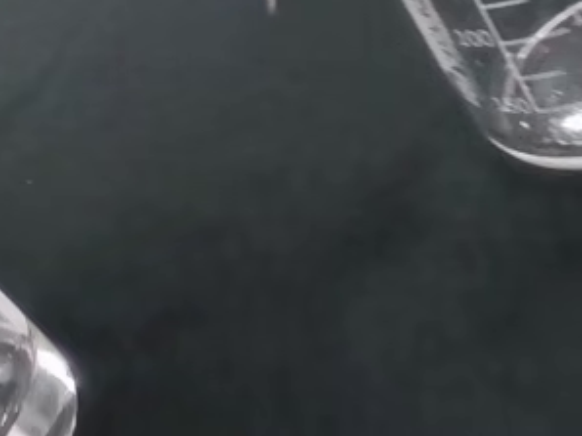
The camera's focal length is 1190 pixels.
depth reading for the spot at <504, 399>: 21.2 cm
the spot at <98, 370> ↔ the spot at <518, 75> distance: 11.8 cm
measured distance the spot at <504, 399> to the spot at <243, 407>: 5.6 cm
